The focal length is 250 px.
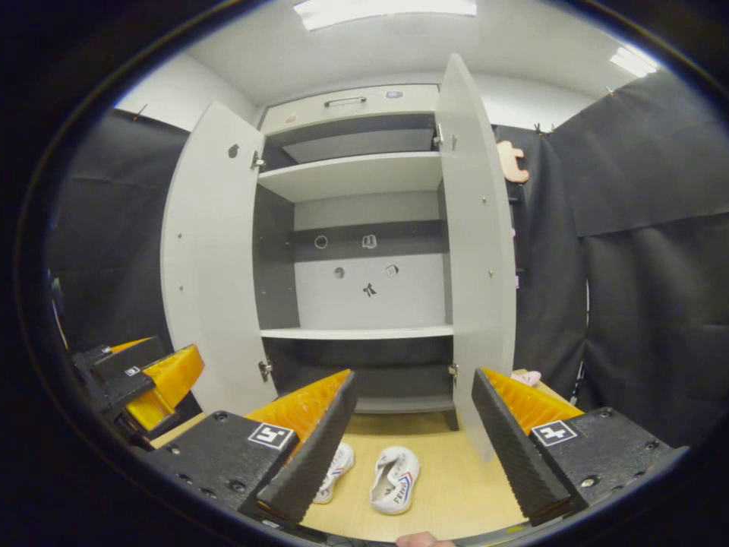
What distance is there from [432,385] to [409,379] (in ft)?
0.25

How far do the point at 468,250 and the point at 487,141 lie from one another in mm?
183

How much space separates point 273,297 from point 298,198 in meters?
0.38

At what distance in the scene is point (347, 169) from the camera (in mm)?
570

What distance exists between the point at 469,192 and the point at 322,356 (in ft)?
2.44

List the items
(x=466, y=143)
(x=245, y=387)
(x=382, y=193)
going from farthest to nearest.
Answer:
(x=382, y=193) > (x=245, y=387) > (x=466, y=143)

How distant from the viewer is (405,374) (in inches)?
26.20

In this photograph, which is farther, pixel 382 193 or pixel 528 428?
pixel 382 193

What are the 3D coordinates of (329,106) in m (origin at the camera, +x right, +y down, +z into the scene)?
(-0.124, -0.521, 0.522)

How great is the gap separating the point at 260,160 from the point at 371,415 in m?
0.87

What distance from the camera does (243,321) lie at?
1.625 ft

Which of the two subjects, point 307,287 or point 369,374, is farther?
point 307,287

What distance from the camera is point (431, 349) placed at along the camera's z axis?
2.423ft

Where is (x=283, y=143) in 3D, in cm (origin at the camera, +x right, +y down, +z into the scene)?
(-27.3, -45.3, 63.3)

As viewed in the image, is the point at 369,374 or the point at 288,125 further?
the point at 369,374

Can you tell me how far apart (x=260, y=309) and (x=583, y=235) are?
1309 mm

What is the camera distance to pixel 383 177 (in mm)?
629

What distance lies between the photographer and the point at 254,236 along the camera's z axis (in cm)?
57.5

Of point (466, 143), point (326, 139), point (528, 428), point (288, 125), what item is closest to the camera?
point (528, 428)

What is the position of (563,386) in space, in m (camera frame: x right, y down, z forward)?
(1.015, 0.690, 0.830)

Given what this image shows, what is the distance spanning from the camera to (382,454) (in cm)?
40.9

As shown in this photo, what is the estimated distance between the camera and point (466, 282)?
1.160 feet

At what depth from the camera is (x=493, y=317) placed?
0.785 feet
